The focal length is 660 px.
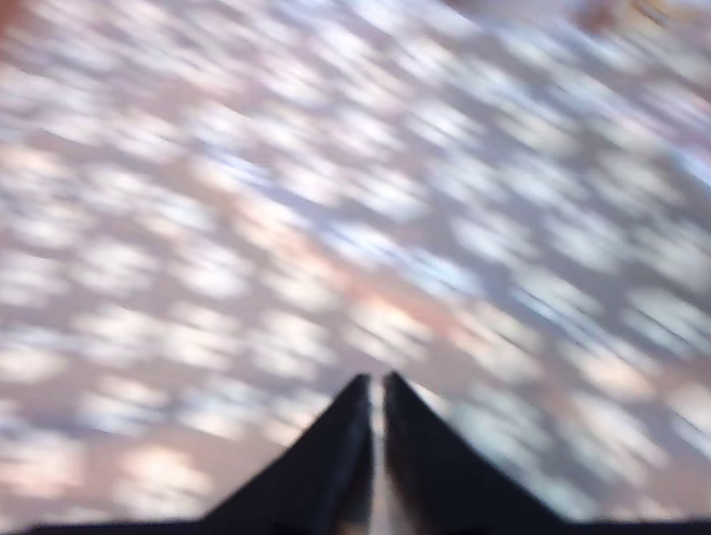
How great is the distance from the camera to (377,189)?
1.215 feet

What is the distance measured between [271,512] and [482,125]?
339mm

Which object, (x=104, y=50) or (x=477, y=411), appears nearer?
(x=477, y=411)

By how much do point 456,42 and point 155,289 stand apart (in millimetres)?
244

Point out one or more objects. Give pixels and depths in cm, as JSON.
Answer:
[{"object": "paw-print cloth", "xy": [317, 216], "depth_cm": 35.9}]

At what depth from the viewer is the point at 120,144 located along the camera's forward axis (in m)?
0.39

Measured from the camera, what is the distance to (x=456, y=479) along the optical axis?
3.53 inches

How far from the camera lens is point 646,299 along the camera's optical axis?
0.33 metres

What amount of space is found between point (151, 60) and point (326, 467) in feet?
1.30

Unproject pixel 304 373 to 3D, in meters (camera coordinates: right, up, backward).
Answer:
(-0.024, -0.051, -0.318)

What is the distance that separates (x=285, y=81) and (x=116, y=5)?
14.5 centimetres

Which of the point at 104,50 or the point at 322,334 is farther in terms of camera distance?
the point at 104,50

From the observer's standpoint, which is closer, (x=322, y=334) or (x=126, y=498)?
(x=126, y=498)

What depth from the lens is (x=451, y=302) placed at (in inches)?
12.87

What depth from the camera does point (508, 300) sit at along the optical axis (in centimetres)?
32.8

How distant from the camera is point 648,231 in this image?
0.34 metres

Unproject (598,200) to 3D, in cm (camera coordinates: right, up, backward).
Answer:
(13.1, 3.6, -35.7)

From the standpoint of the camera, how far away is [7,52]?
443mm
